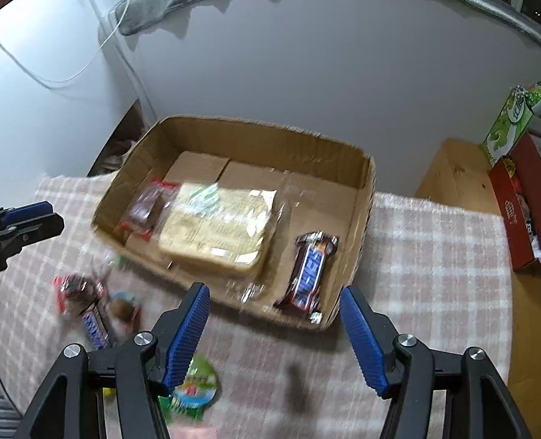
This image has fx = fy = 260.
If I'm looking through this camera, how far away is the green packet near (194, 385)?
Close to 19 centimeters.
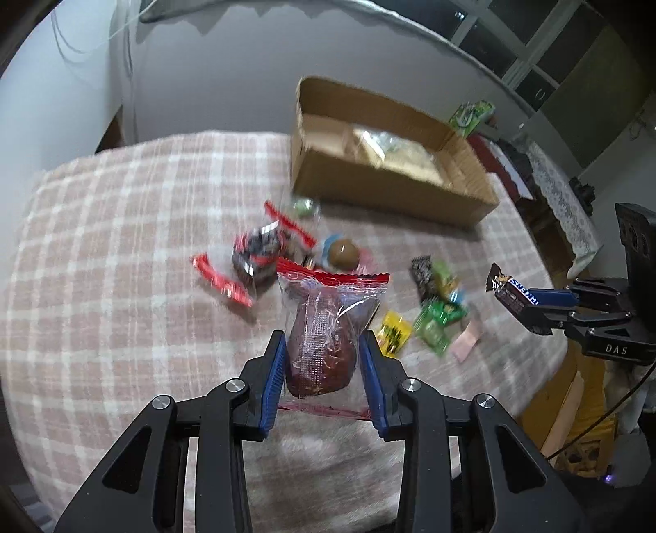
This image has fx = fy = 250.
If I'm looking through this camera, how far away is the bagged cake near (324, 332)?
Close to 11 centimeters.
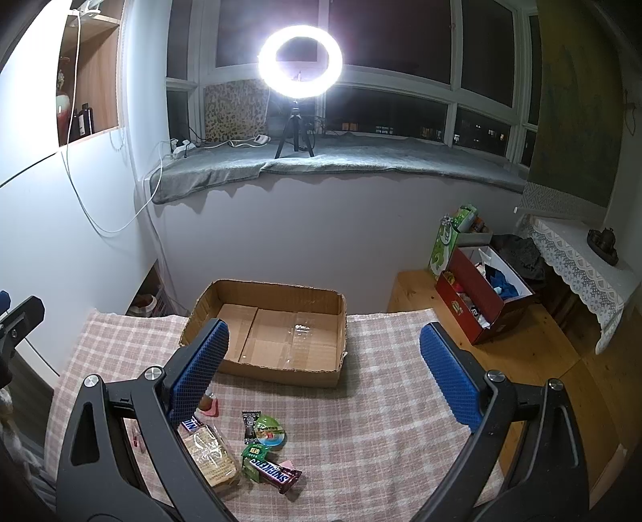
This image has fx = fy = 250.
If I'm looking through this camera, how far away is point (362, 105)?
Close to 128 centimeters.
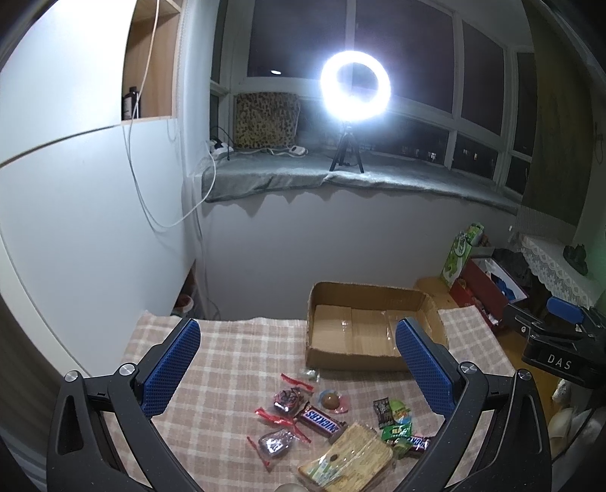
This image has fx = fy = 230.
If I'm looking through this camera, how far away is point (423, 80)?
Close to 113 centimeters.
